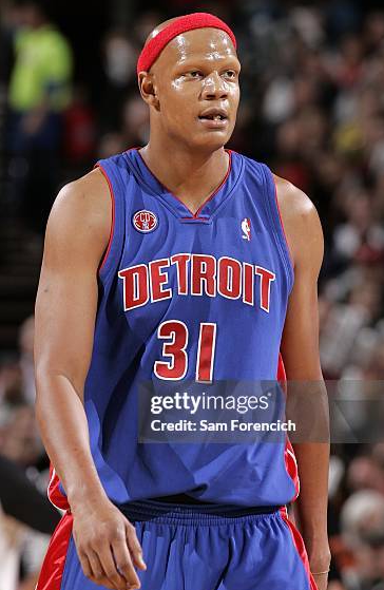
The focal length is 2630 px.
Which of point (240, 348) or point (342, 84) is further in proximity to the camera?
point (342, 84)

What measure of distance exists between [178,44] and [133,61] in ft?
71.6

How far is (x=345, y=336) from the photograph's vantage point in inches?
707

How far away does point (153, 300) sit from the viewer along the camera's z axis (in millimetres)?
6242

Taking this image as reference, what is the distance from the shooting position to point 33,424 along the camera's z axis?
53.5ft

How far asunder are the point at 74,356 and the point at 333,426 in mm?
1071

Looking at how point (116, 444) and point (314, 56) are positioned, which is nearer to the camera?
point (116, 444)

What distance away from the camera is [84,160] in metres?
26.4

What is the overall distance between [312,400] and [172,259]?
0.67 meters

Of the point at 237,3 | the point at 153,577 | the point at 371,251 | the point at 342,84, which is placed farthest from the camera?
the point at 237,3

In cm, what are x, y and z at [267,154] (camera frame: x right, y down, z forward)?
(67, -125, 2352)

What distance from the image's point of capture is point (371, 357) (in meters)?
16.8

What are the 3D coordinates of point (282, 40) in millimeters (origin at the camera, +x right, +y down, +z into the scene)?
(915, -2580, 26743)

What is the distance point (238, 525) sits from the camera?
6.38m

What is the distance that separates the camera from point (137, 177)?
21.6 ft

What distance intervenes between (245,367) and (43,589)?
0.74 meters

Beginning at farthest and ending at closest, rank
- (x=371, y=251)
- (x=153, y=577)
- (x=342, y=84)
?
(x=342, y=84)
(x=371, y=251)
(x=153, y=577)

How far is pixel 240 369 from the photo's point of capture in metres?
6.30

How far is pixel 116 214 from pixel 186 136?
0.27 meters

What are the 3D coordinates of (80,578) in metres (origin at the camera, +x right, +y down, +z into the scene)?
(-0.26, 0.67, 6.26)

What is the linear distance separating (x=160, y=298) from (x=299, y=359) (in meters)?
0.64

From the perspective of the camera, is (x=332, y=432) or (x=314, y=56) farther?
(x=314, y=56)

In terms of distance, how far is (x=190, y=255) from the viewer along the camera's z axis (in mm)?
6325
